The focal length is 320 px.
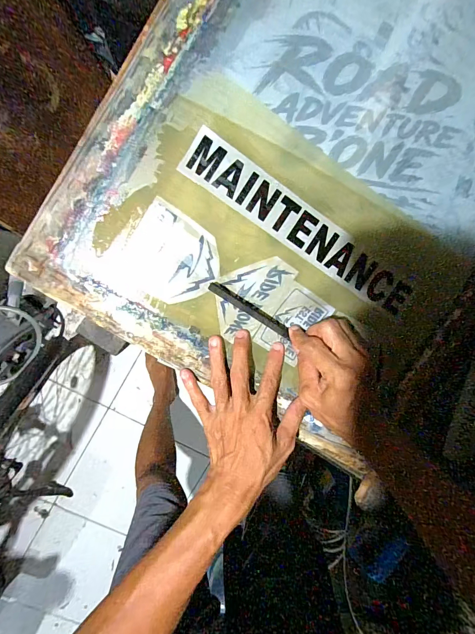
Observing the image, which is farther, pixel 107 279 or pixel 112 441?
pixel 112 441

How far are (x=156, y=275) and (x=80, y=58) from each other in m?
0.633

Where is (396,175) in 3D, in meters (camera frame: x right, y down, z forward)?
(0.182, -0.161, 0.362)

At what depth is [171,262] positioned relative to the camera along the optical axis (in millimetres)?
342

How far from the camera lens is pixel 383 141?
354 millimetres

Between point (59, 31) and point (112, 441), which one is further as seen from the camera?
point (112, 441)

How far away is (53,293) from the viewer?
1.097ft

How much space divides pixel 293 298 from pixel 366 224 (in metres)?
0.112

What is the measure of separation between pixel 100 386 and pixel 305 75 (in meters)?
1.047

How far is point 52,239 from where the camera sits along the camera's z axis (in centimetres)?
32.6

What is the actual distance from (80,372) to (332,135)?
40.76 inches

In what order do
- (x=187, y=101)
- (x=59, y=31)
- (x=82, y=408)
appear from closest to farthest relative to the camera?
(x=187, y=101)
(x=59, y=31)
(x=82, y=408)

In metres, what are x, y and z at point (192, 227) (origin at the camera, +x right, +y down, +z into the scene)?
(-0.047, -0.093, 0.336)

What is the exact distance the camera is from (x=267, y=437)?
1.054 ft

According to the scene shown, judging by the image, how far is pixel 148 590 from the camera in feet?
0.892

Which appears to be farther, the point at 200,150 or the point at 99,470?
the point at 99,470

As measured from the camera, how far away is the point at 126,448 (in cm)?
114.1

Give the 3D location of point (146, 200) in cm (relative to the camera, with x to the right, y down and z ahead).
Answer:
(-9.2, -11.8, 32.8)

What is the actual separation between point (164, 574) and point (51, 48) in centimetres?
86.0

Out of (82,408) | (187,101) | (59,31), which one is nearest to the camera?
(187,101)

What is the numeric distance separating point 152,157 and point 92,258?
0.388 feet

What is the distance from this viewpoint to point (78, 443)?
111.9 cm

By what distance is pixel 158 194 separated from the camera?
0.328 m
